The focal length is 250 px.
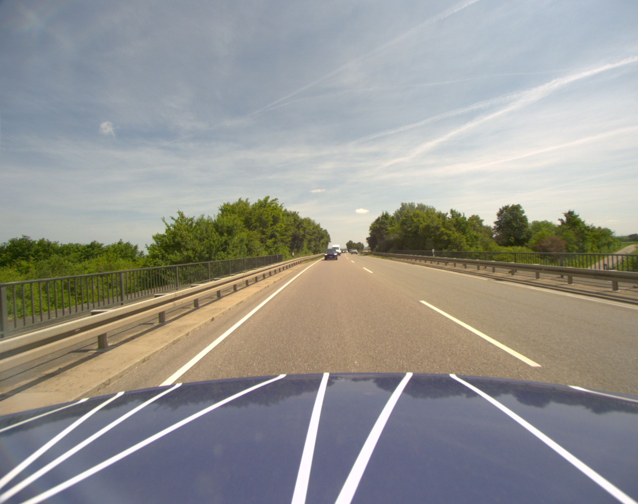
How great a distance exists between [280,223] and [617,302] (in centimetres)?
2876

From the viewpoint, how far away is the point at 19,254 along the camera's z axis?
86.6 feet

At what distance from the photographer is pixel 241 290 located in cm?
1007

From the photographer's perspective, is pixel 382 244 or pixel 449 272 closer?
pixel 449 272

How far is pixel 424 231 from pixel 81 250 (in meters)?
44.1

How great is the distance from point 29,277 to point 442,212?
1790 inches

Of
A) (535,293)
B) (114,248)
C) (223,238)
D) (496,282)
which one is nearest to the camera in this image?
(535,293)

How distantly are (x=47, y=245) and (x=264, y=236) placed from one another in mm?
23592

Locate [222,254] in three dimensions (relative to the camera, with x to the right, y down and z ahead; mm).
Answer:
(-7794, 155, 20252)

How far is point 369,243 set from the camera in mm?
73325

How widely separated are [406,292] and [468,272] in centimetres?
770

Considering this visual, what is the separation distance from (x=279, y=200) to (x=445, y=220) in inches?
843

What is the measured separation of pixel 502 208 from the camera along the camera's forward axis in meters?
60.8

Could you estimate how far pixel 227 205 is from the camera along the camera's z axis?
30.1 meters

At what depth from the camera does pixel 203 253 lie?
19096 mm

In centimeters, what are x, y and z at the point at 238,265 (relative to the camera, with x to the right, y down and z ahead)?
(-495, 84, 1543)

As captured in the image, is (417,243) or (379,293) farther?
(417,243)

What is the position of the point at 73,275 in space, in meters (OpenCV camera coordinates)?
(-24.78, 2.41, 25.71)

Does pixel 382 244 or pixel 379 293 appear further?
pixel 382 244

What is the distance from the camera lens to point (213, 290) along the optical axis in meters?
6.82

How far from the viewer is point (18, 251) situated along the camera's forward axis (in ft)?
86.0

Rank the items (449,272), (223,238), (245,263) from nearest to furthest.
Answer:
(449,272), (245,263), (223,238)

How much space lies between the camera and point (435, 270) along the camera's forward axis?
16.5 meters
